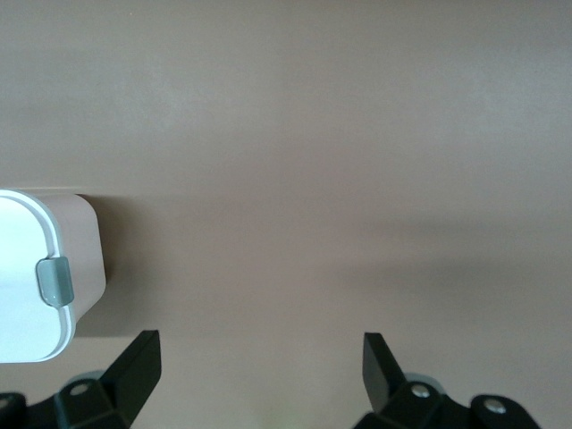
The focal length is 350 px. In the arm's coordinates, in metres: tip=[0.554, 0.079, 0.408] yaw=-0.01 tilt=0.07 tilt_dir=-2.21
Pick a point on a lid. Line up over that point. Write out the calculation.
Lid: pixel (37, 292)
Going straight down, the gripper lands at: (289, 209)
Gap right in the picture ≈ -0.323 m
Gap up in the picture ≈ -0.084 m
Picture right, in the arm's axes = (cos(yaw), sin(yaw)) = (cos(-0.01), sin(-0.01)) = (1.000, -0.010)
Picture up, in the arm's axes = (-sin(yaw), cos(yaw)) = (0.010, 1.000)
Move = gap right × picture right + gap up × picture up = -0.323 × (1.000, -0.010) + (-0.084) × (0.010, 1.000) = (-0.324, -0.081) m
Target = tip + move = (0.554, 0.079) + (-0.324, -0.081) = (0.230, -0.002) m
Length of the move = √((-0.324)² + (-0.081)²) = 0.334 m
Lined up before the move (within 0.02 m)? 0.334 ≥ 0.02, so no
